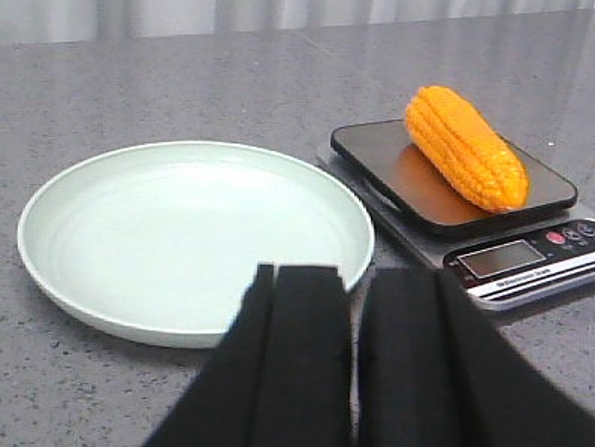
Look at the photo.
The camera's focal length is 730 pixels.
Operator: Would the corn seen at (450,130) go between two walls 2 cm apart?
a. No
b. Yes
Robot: a
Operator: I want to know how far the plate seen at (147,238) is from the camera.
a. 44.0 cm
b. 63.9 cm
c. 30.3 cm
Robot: a
